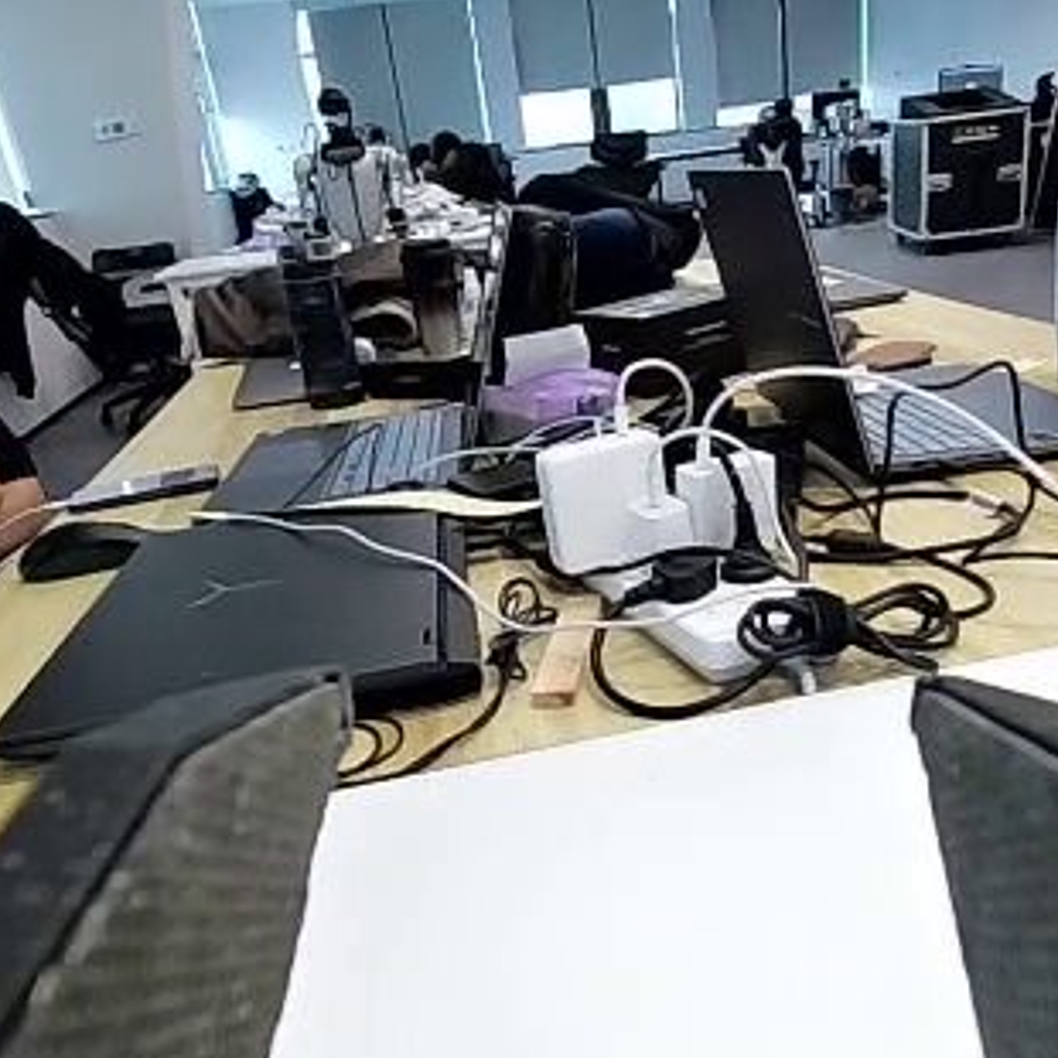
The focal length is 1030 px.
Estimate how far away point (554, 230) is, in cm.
105.6
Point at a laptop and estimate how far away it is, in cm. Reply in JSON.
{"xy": [247, 575], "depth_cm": 76.6}
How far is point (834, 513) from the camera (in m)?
0.771
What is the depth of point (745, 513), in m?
0.596
